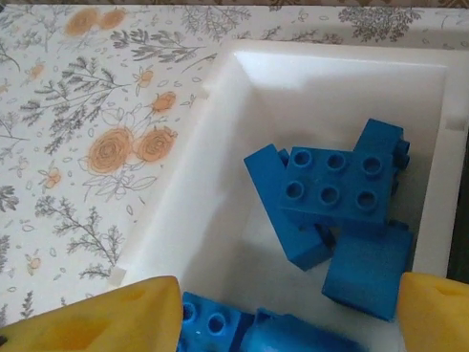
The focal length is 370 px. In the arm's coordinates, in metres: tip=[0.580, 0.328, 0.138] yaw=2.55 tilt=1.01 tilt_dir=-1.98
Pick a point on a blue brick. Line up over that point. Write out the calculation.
Blue brick: pixel (332, 188)
Going straight down, the gripper lands at: (351, 333)
Error right in the picture ≈ 0.005 m (measured parallel to the ground, though from here the point appears left of the landing spot)
Error up in the picture ≈ 0.055 m
Picture right, in the arm's axes = (cos(yaw), sin(yaw)) = (cos(2.55), sin(2.55)) = (-0.830, 0.558)
Picture up, in the arm's axes = (-sin(yaw), cos(yaw)) = (-0.558, -0.830)
Move = error right · picture right + error up · picture up = 0.005 · (-0.830, 0.558) + 0.055 · (-0.558, -0.830) = (-0.035, -0.043) m
New position = tip + move = (0.580, 0.328) + (-0.035, -0.043) = (0.545, 0.285) m
Distance to move = √((-0.035)² + (-0.043)²) = 0.055 m
Lined up before the move (within 0.02 m)? 0.055 ≥ 0.02, so no
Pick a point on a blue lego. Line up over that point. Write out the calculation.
Blue lego: pixel (369, 263)
Going straight down, the gripper lands at: (351, 333)
Error right in the picture ≈ 0.015 m
Error up in the picture ≈ 0.026 m
Picture right, in the arm's axes = (cos(yaw), sin(yaw)) = (cos(2.55), sin(2.55)) = (-0.830, 0.558)
Picture up, in the arm's axes = (-sin(yaw), cos(yaw)) = (-0.558, -0.830)
Move = error right · picture right + error up · picture up = 0.015 · (-0.830, 0.558) + 0.026 · (-0.558, -0.830) = (-0.027, -0.013) m
New position = tip + move = (0.580, 0.328) + (-0.027, -0.013) = (0.553, 0.315) m
Distance to move = √((-0.027)² + (-0.013)²) = 0.030 m
Lined up before the move (within 0.02 m)? 0.030 ≥ 0.02, so no
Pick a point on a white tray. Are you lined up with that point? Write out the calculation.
White tray: pixel (284, 94)
Going straight down, the gripper lands at: (351, 333)
Error right in the picture ≈ -0.017 m
Error up in the picture ≈ 0.115 m
Picture right, in the arm's axes = (cos(yaw), sin(yaw)) = (cos(2.55), sin(2.55)) = (-0.830, 0.558)
Picture up, in the arm's axes = (-sin(yaw), cos(yaw)) = (-0.558, -0.830)
Move = error right · picture right + error up · picture up = -0.017 · (-0.830, 0.558) + 0.115 · (-0.558, -0.830) = (-0.050, -0.105) m
New position = tip + move = (0.580, 0.328) + (-0.050, -0.105) = (0.530, 0.223) m
Distance to move = √((-0.050)² + (-0.105)²) = 0.116 m
Lined up (within 0.02 m)? 0.116 ≥ 0.02, so no
